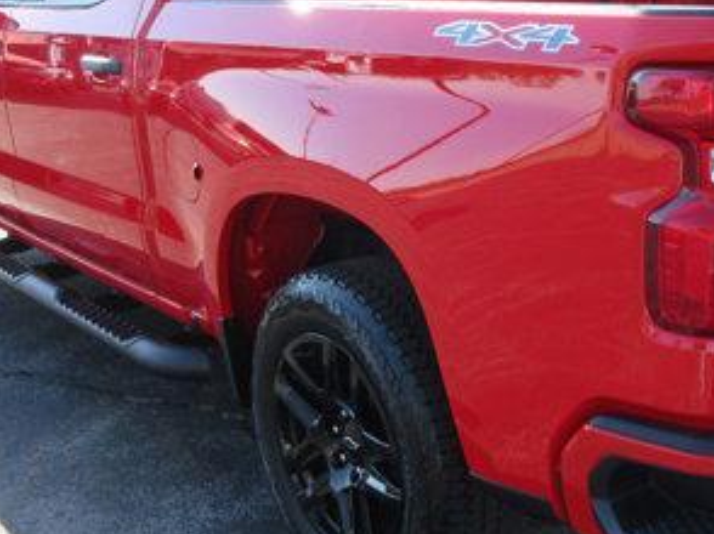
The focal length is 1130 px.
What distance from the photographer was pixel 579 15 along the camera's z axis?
2.02 metres

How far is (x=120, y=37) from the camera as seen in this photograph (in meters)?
3.45

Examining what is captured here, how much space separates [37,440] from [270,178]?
182cm

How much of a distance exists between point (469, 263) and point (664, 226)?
509 millimetres

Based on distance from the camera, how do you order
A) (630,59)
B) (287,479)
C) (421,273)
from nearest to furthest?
(630,59) < (421,273) < (287,479)

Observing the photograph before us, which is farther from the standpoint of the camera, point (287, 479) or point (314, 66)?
point (287, 479)

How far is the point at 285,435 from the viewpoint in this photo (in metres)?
3.20

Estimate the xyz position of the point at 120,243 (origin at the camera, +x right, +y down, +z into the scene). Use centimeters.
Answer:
(-78, -8, 390)

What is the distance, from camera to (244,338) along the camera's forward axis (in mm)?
3445

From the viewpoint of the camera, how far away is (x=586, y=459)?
2.14 m

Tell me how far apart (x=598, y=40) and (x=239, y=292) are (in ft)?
5.42

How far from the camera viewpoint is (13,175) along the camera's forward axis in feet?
14.8

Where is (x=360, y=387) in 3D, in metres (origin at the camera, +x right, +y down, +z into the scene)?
(0.01, 0.30, 2.86)

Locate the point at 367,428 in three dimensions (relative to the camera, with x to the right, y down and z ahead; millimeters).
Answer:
(31, 402, 2878)

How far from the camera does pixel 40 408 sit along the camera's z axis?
447cm

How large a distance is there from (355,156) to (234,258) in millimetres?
857

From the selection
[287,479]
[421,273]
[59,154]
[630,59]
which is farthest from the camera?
[59,154]

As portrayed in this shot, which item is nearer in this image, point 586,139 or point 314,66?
point 586,139

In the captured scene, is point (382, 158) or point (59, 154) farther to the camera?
point (59, 154)

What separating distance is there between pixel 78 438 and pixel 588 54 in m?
2.80

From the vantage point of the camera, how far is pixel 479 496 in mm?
2619

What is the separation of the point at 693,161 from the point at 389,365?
38.3 inches

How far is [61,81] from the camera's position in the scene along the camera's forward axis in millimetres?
3849
